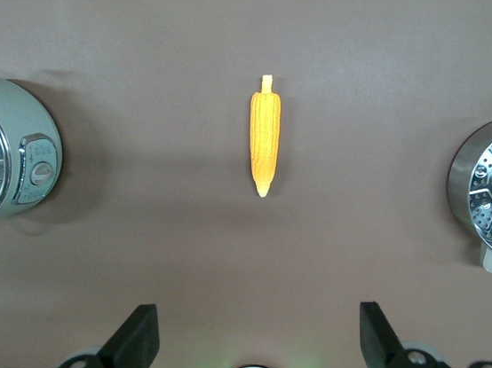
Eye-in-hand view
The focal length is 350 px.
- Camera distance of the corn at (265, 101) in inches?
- Estimated at 22.7in.
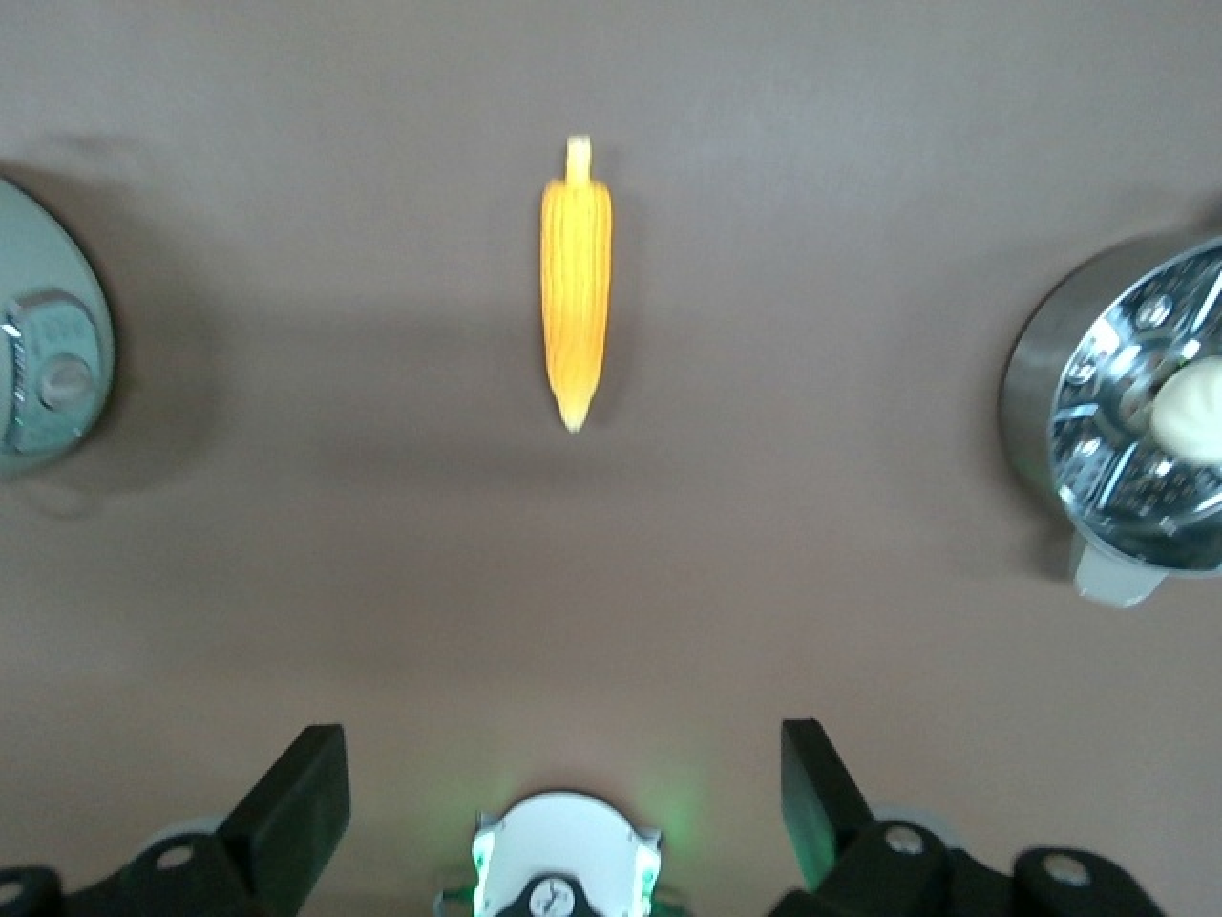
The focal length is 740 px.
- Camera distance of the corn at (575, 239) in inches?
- Estimated at 20.8in.
